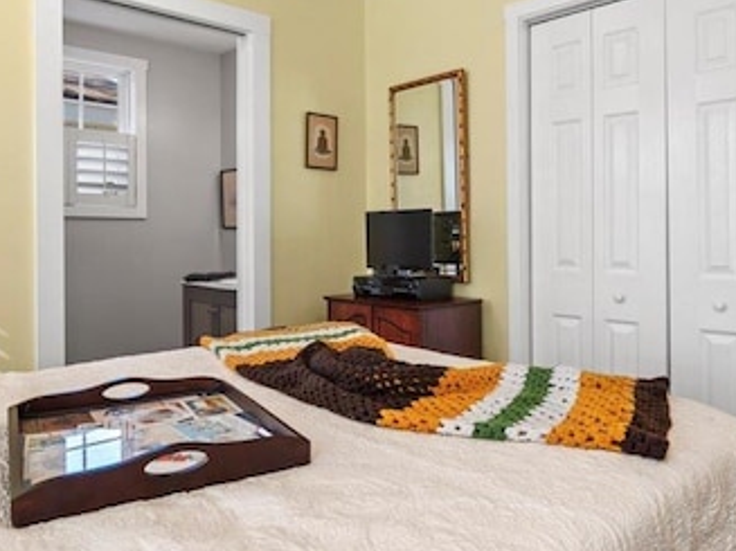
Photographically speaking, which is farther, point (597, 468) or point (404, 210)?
point (404, 210)

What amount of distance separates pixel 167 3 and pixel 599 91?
77.0 inches

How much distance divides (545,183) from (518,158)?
0.17 metres

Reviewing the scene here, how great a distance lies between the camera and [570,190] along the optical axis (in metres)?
2.76

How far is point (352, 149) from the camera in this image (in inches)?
145

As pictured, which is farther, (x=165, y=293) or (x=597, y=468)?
(x=165, y=293)

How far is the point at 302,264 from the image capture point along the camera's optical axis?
3.51 meters

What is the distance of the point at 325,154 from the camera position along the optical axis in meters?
3.55

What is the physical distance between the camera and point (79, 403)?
1411 mm

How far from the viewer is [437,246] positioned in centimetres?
318

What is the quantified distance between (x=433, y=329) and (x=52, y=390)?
1.64 meters

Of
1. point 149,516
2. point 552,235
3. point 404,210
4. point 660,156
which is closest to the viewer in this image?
point 149,516

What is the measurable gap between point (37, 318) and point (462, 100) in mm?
2081

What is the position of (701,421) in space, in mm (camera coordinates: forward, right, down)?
(1266, 688, 301)

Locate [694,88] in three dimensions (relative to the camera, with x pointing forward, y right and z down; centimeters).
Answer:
(231, 126, -72)

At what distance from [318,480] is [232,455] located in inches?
5.5

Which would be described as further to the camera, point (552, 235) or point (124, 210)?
point (124, 210)

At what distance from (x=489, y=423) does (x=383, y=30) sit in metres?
2.88

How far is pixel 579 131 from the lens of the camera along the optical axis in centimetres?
271

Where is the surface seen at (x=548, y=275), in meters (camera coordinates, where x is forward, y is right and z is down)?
(2.89, 0.84, 0.00)

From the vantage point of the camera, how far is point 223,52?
198 inches

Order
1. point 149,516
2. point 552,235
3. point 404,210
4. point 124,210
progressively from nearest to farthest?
point 149,516
point 552,235
point 404,210
point 124,210

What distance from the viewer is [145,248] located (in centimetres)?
484
